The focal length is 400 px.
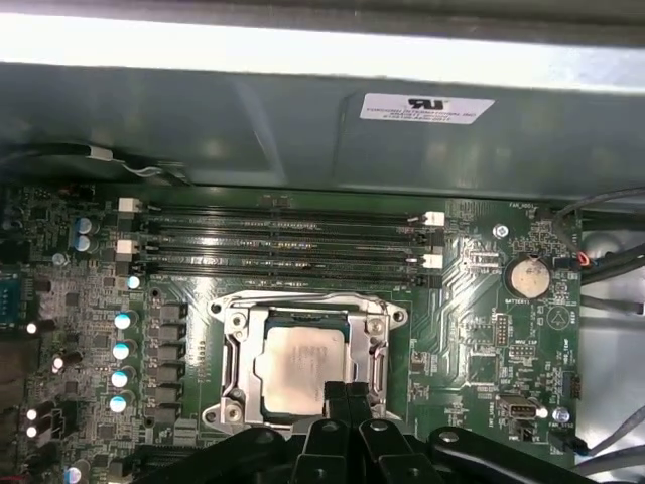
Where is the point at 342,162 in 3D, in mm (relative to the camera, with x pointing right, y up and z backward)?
(9, 33, -156)

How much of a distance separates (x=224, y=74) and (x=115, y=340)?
0.185 metres

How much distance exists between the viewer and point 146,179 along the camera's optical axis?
0.202m

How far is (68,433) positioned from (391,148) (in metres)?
0.207

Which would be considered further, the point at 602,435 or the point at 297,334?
the point at 602,435

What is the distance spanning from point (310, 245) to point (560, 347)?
0.464 feet

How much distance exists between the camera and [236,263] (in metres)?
0.205

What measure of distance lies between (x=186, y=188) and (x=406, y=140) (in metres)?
0.126

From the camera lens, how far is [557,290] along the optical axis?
208 millimetres

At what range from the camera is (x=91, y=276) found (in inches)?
8.08

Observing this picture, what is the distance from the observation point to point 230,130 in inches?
5.01

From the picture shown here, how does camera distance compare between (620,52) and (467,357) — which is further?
(467,357)

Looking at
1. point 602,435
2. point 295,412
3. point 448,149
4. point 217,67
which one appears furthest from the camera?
point 602,435

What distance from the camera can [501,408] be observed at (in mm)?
205

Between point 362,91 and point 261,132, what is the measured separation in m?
0.045

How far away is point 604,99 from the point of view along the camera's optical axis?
6.3cm

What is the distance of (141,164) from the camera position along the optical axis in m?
0.184

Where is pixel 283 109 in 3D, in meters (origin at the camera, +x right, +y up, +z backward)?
(-0.009, 0.036, -0.104)

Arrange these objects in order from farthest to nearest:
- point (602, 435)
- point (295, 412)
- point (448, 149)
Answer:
point (602, 435), point (295, 412), point (448, 149)

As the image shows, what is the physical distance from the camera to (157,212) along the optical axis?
0.666 feet

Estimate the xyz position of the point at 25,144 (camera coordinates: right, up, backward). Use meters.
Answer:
(-0.110, 0.038, -0.147)

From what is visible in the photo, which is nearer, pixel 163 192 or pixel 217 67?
pixel 217 67

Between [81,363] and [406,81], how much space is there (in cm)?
21.5
